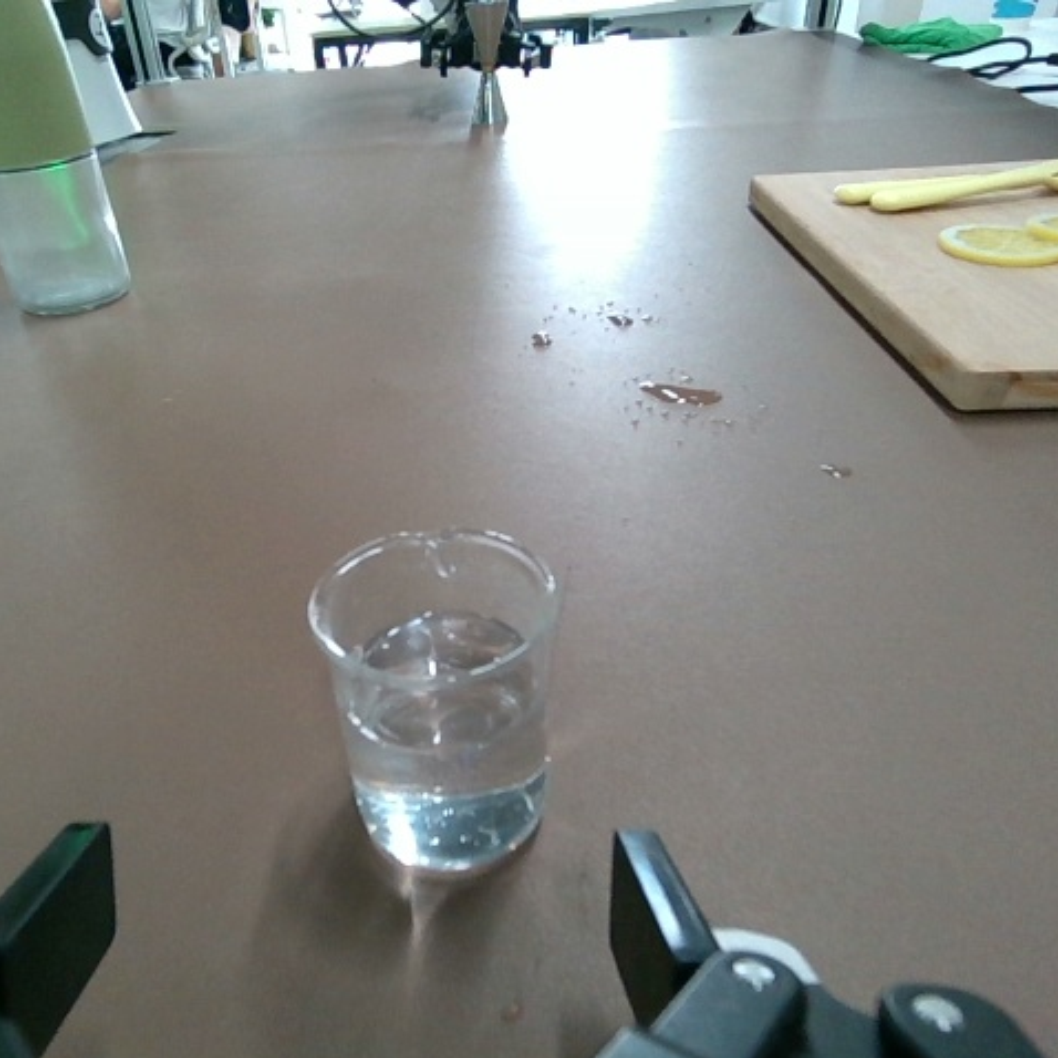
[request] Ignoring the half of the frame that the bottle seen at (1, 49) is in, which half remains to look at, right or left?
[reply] right
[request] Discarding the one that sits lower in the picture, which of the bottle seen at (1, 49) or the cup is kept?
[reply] the bottle
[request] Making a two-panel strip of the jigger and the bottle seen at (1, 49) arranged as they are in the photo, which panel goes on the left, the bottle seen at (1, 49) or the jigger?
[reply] the bottle
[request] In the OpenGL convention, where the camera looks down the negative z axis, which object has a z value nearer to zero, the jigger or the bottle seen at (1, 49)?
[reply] the bottle
